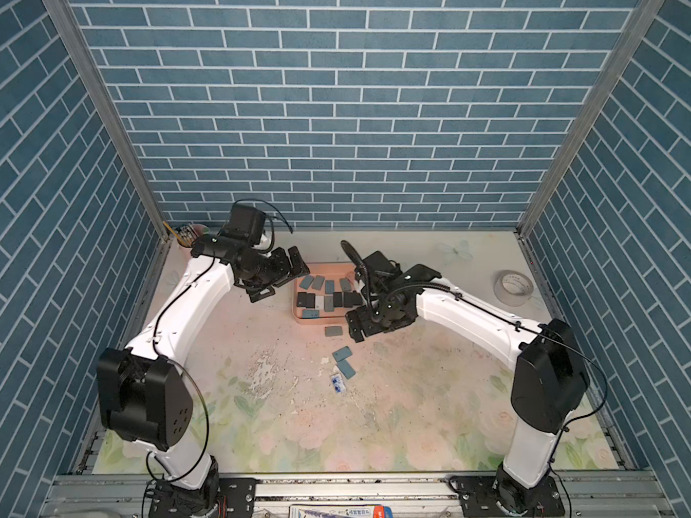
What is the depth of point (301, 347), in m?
0.977
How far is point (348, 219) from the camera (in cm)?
124.2
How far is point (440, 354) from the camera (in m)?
0.964
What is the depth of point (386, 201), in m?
1.187
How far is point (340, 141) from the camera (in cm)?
102.5
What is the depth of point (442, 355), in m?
0.963
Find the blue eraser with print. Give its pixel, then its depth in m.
(341, 354), 0.955 m
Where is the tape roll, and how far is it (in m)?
(515, 282), 1.106 m
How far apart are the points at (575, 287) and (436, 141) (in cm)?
54.6
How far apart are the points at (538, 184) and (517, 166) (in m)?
0.112
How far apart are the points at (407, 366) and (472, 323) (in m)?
0.434
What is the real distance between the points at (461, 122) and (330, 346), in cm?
67.2
